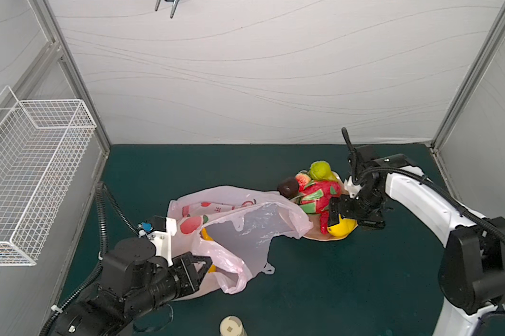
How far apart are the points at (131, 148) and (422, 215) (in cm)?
101.3
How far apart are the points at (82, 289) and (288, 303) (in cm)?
53.4
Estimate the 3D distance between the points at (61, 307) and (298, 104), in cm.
91.8
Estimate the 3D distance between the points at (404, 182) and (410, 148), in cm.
70.6
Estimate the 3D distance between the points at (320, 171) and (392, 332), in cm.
46.1
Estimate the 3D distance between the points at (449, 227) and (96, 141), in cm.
112.5
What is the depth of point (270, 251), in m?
0.937
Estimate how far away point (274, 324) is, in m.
0.869
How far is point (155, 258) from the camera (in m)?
0.501
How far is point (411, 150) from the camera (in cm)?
126.2
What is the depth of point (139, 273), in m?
0.489
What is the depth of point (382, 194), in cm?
68.8
